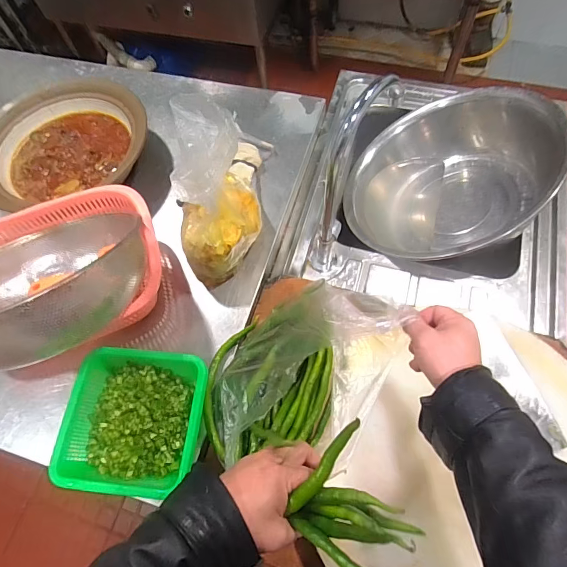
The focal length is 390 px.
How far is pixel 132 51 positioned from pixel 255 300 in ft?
6.336

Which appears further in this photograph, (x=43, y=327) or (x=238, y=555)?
(x=43, y=327)

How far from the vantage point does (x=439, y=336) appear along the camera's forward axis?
394mm

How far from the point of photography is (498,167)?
85.0 cm

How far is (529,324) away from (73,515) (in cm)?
147.6

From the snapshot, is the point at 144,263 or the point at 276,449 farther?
the point at 144,263

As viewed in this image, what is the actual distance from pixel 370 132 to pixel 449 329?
0.722m

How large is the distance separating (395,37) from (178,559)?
2571 mm

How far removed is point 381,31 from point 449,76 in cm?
58.2

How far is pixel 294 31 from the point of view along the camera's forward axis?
229.6 cm

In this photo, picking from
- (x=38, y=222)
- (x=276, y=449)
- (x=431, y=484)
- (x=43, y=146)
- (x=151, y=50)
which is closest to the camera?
(x=276, y=449)

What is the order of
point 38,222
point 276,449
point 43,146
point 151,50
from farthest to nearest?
point 151,50
point 43,146
point 38,222
point 276,449

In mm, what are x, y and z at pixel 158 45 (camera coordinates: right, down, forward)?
(-610, -1160, 1913)

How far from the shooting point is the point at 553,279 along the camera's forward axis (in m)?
0.672

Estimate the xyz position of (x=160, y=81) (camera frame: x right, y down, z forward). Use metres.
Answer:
(-0.288, -0.472, 0.918)

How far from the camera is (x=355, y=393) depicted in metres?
0.457

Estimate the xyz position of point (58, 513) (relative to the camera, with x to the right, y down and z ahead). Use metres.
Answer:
(-0.757, 0.776, 1.321)

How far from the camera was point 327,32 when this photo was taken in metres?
2.322

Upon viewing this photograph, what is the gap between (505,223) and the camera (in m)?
0.745

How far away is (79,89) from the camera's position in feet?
2.572

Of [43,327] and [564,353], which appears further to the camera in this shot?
[564,353]

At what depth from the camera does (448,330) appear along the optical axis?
0.399 meters

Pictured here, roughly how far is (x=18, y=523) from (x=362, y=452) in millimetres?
1396
